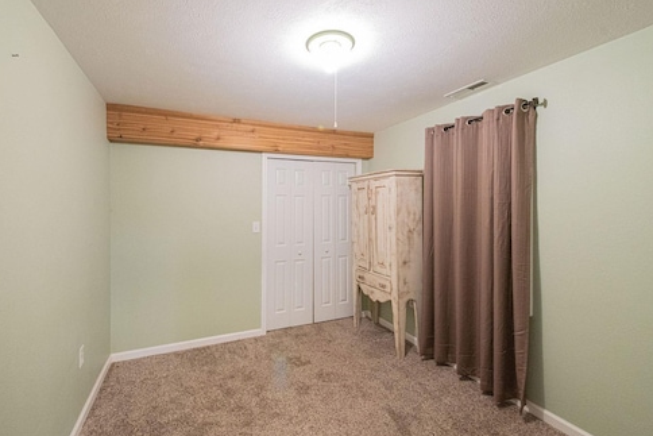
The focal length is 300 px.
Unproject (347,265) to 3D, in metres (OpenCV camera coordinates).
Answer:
(0.24, 0.61, 3.80)

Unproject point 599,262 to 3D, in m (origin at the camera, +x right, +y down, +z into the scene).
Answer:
(1.55, 0.26, 1.81)

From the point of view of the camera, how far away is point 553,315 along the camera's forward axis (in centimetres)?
200

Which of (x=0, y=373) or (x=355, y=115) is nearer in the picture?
(x=0, y=373)

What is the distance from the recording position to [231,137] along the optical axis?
300 cm

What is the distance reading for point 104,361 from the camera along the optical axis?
7.79ft

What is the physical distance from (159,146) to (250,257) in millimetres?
1424

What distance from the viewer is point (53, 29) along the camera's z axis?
1.45 meters

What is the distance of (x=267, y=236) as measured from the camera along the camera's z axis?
3315 mm

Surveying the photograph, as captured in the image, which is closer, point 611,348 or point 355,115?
point 611,348

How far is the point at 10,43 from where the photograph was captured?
1107 millimetres

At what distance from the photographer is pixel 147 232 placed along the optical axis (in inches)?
107

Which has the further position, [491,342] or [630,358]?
[491,342]

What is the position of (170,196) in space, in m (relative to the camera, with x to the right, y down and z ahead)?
(-1.55, -0.21, 2.83)

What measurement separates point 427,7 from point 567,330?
2021 millimetres

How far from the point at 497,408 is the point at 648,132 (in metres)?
1.86

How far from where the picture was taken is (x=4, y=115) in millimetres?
1066

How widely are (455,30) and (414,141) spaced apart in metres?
1.54

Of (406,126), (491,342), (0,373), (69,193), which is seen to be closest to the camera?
(0,373)

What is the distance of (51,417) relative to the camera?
4.55 ft

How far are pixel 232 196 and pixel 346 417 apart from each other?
2248 mm

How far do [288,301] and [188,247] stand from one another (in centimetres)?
127

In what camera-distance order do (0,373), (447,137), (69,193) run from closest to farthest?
1. (0,373)
2. (69,193)
3. (447,137)
